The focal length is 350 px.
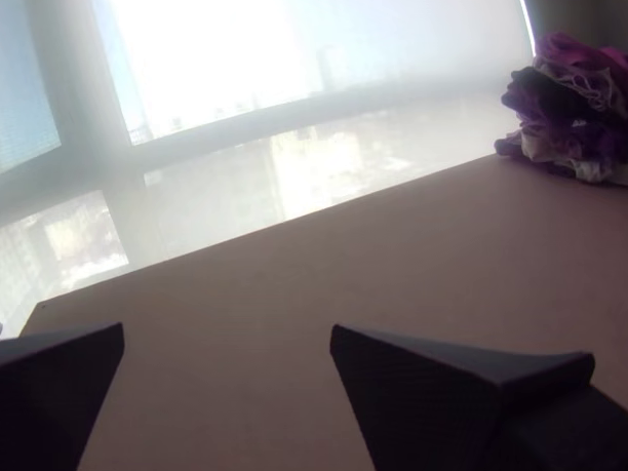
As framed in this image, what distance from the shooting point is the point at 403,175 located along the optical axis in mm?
822

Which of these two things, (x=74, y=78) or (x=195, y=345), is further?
(x=74, y=78)

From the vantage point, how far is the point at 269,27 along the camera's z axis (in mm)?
611

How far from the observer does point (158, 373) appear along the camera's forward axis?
270 mm

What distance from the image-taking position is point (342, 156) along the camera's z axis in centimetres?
74.7

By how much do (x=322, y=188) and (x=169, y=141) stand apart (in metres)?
0.326

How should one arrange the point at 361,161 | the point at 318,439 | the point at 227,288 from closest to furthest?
1. the point at 318,439
2. the point at 227,288
3. the point at 361,161

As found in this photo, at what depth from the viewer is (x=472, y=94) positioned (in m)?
0.856

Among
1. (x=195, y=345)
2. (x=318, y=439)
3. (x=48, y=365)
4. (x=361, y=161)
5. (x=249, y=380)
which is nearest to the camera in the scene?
(x=48, y=365)

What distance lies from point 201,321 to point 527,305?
1.048 ft

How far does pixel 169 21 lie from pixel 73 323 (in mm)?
553

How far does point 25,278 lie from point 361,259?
0.659 metres

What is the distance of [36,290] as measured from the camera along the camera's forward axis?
0.563 m

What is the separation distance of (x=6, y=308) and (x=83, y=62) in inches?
21.86

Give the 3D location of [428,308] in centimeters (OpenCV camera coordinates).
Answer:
(10.6, 6.4, 30.6)

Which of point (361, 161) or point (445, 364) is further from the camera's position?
point (361, 161)

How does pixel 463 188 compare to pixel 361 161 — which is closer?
pixel 463 188

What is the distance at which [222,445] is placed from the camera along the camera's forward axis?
0.198 m

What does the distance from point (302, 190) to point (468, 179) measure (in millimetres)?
338

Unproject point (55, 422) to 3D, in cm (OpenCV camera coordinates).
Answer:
(-5.3, 4.2, 5.4)

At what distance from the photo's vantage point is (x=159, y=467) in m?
0.180

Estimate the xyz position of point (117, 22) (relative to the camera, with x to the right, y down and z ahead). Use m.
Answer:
(-0.335, -0.407, 0.496)

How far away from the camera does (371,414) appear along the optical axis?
0.085 metres
